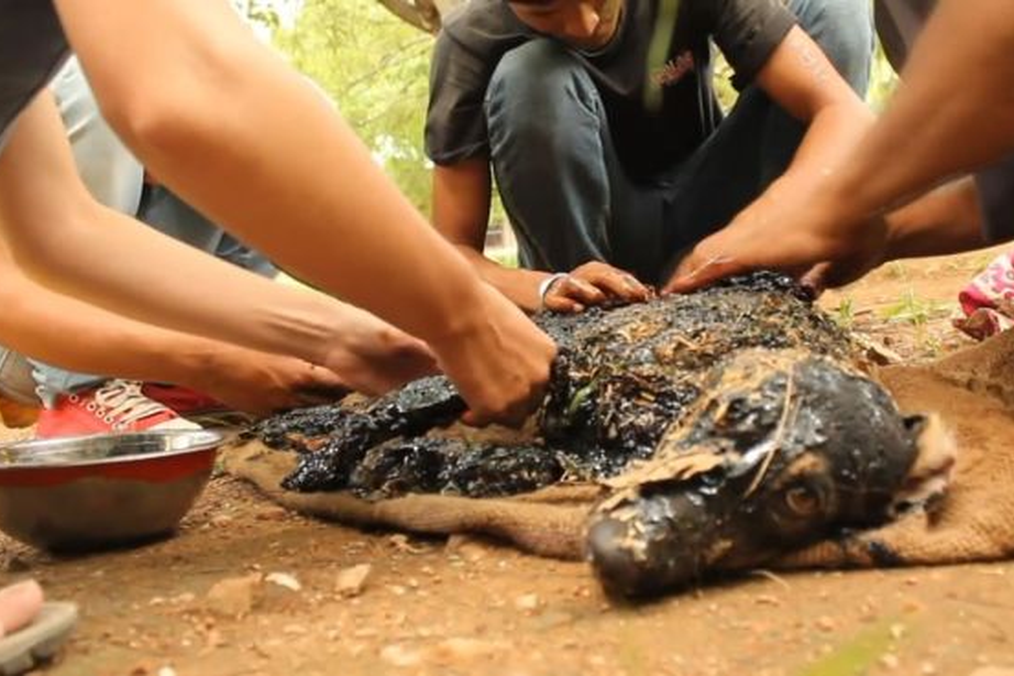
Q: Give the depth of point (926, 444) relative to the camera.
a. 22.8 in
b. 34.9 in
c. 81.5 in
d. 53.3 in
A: d
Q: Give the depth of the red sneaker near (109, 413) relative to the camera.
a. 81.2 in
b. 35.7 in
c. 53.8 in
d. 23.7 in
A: a
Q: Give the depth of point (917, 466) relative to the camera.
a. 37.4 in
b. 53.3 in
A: b
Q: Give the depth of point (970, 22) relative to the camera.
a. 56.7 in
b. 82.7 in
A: a
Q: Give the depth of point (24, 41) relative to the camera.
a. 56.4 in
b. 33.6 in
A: a
